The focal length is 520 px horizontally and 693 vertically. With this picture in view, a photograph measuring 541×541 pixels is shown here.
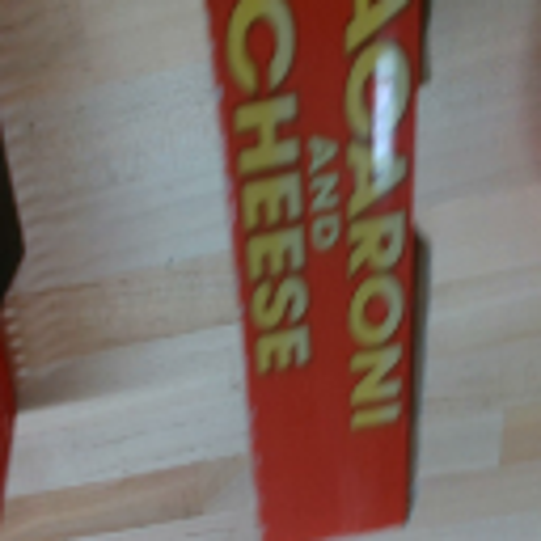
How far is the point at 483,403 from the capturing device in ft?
1.069

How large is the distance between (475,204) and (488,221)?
11 mm

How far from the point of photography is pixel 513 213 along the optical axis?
0.279 meters

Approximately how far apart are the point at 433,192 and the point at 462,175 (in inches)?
0.62

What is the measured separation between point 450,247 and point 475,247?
0.014m

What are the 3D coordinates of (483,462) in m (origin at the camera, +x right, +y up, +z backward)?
(0.139, -0.095, -0.344)

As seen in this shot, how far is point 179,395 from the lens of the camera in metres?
0.314

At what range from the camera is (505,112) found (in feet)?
0.849

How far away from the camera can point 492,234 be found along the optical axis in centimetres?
28.3

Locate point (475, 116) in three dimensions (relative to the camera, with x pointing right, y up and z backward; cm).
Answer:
(10.1, 5.6, -25.9)

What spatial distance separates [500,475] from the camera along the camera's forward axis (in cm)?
34.8

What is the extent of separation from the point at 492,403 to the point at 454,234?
0.313ft

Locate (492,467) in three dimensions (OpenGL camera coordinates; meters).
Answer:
(0.145, -0.097, -0.345)

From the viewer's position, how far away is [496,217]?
27.9 centimetres

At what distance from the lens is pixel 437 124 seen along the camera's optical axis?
0.260 m

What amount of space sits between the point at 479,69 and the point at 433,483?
8.04 inches

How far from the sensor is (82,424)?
32.2 cm

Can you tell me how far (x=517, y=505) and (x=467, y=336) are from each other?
0.117 m
